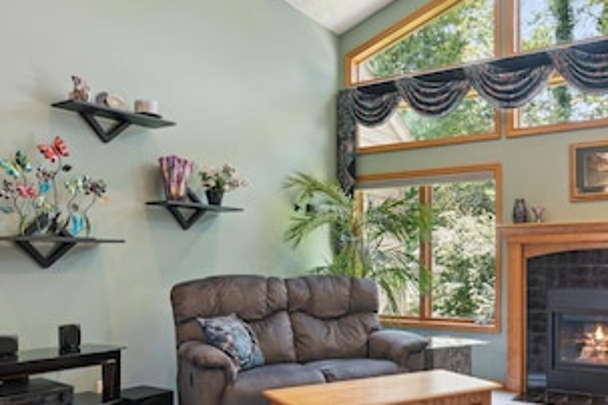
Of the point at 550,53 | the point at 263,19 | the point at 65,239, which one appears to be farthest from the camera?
the point at 263,19

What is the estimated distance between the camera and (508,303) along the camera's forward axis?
497cm

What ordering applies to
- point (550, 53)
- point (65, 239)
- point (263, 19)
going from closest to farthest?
1. point (65, 239)
2. point (550, 53)
3. point (263, 19)

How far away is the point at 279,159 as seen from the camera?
18.5 ft

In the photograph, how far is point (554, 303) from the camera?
4.72 metres

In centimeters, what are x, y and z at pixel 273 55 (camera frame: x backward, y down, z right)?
(-564, -134, -22)

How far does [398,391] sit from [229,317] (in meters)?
1.71

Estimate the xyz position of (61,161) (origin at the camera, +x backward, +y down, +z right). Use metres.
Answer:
(-4.19, -0.24, -1.53)

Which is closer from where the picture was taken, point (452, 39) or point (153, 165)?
point (153, 165)

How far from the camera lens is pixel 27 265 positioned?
3975mm

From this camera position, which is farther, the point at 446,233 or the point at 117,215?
the point at 446,233

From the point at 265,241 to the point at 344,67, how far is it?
2.18 metres

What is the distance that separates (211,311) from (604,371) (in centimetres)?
325

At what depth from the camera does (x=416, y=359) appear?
4.15m

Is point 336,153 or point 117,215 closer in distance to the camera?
point 117,215

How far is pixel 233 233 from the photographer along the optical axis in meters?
5.21

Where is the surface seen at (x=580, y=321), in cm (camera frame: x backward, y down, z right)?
(-460, 104, 243)

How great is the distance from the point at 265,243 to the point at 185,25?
75.5 inches

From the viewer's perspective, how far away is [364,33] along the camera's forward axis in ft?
20.4

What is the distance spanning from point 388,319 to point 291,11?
3210mm

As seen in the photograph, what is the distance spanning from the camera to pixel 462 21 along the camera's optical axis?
5659mm

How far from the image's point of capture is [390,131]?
20.4 ft

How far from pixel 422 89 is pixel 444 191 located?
1.02m
